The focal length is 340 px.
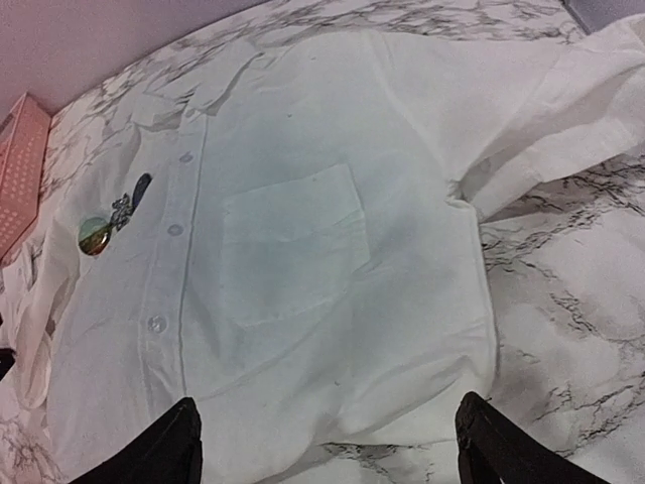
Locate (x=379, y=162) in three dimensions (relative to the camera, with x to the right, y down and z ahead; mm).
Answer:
(43, -60, 261)

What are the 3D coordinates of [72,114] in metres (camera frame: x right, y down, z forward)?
(-0.462, -0.231, 0.484)

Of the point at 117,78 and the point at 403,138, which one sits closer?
the point at 403,138

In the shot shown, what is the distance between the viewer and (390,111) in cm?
27.3

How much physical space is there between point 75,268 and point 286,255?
285mm

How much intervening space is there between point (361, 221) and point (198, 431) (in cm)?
18.6

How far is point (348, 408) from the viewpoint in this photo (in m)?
0.16

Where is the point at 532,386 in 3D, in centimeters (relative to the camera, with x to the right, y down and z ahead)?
(13.2, 9.2, 17.7)

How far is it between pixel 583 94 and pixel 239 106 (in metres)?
0.30

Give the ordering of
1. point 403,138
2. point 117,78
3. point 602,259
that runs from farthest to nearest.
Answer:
point 117,78
point 403,138
point 602,259

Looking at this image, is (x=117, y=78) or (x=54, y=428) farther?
(x=117, y=78)

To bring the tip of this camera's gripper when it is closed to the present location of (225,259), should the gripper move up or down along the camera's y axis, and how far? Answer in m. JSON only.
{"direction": "up", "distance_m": 0.038}

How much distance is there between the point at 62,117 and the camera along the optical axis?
498mm

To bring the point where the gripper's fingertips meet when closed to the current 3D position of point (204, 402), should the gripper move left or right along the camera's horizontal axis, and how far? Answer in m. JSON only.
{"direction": "left", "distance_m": 0.077}

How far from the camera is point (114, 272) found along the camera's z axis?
248 millimetres

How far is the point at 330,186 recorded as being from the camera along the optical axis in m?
0.27

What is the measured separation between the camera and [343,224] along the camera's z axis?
0.826ft

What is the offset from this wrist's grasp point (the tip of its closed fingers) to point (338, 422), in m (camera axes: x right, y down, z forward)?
(0.006, 0.040, 0.065)

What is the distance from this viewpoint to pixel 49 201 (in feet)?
1.34

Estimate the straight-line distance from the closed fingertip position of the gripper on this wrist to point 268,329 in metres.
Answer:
0.13

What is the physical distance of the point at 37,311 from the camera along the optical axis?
310mm

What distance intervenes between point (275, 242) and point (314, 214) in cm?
3.7

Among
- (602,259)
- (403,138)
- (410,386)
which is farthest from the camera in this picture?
(403,138)

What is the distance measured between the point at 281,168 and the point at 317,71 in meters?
0.12

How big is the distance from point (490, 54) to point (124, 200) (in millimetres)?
405

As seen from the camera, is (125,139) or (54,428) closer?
(54,428)

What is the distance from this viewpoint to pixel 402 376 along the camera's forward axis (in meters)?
0.16
